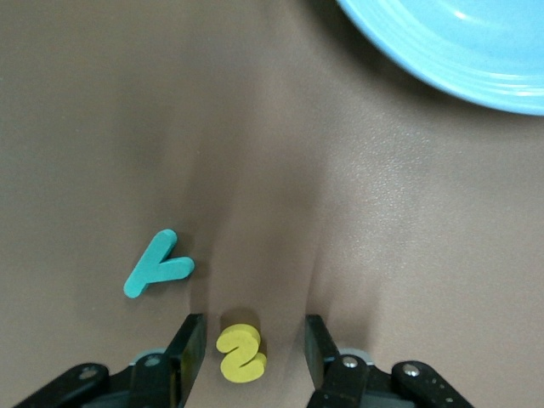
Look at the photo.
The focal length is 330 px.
Prompt: What is the distance between the camera and the point at (x=173, y=231)?
Response: Its depth is about 15.4 cm.

Prompt: For this image, determine the depth of the point at (x=133, y=109).
Response: Maybe 15.1 cm.

Prompt: How far away from the viewer does the point at (x=325, y=66) sit?
Response: The point at (x=325, y=66) sits about 14.4 cm away.

Prompt: What's the distance to the point at (x=411, y=343) from the camera position?
Response: Its depth is about 15.1 cm.

Prompt: The point at (x=206, y=21) — depth?
Response: About 14.6 cm from the camera.

Prompt: I'd like the distance from the camera to the point at (x=179, y=30).
Response: Somewhere near 14.7 cm.

Prompt: The point at (x=179, y=30) is how far from the point at (x=325, y=66)?
Response: My estimate is 6.8 cm.

Prompt: Estimate depth: the point at (x=483, y=110).
Response: Estimated at 14.1 cm.

